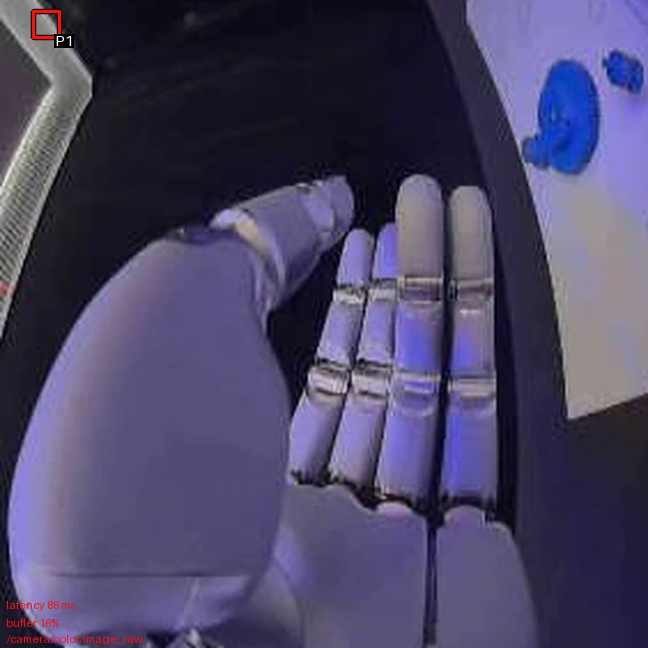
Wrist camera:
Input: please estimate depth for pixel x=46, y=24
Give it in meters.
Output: 0.811 meters
